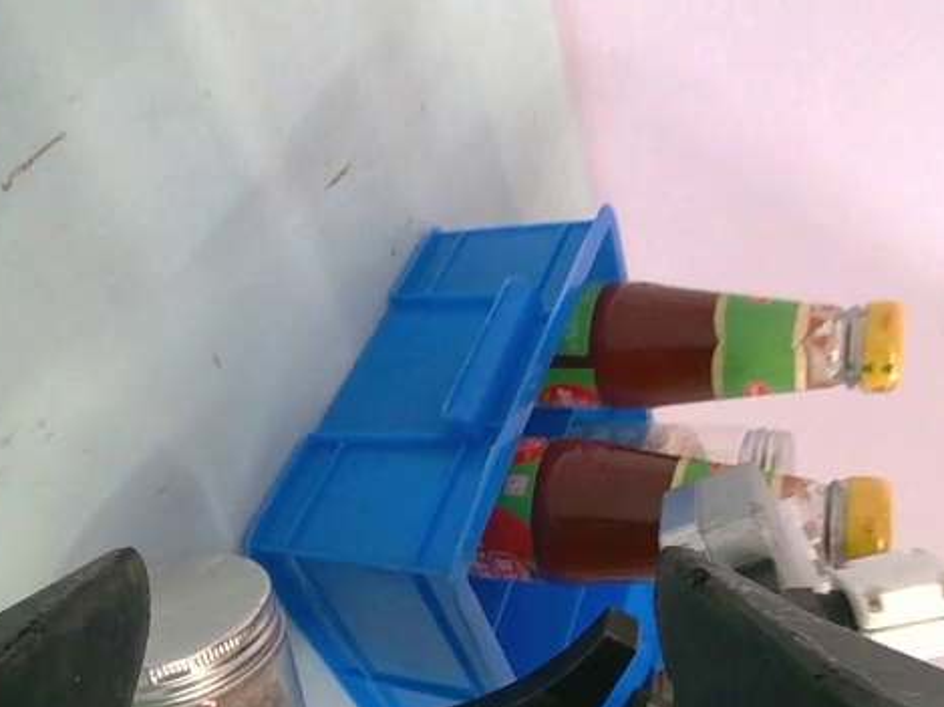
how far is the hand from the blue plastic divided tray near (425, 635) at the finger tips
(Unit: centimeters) 14.8
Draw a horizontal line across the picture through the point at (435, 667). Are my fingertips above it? yes
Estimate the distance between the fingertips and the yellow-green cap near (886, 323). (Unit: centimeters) 23.9
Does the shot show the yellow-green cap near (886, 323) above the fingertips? yes
